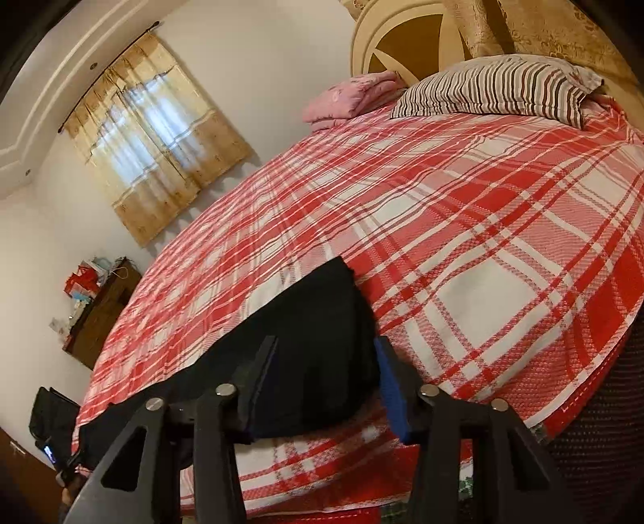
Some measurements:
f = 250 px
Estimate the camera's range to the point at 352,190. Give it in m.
0.395 metres
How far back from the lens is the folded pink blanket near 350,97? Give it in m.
0.898 metres
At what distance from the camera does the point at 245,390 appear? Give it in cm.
7.7 centimetres
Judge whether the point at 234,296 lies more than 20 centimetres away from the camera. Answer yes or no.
yes
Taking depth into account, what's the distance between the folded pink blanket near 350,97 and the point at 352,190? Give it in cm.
83.9 centimetres
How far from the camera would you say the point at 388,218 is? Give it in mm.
238 millimetres
